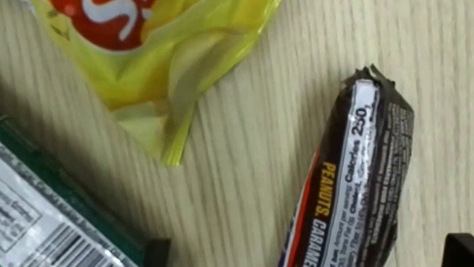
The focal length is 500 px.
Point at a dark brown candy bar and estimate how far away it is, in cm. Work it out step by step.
Pixel: (340, 225)
Edge pixels: (296, 208), (394, 242)
Apparent size = sqrt((394 - 296)^2 + (242 - 208)^2) = 104 px
Physical size: about 3.7 cm
Depth = focal length * physical size / apparent size = 500 * 3.7 / 104 = 17.8 cm
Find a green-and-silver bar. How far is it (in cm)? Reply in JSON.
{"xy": [3, 198], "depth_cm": 16.4}
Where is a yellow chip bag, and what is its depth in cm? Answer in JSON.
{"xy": [182, 33], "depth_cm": 14.4}
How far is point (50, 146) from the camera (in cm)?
18.5
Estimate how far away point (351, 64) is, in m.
0.182
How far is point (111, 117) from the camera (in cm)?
18.3
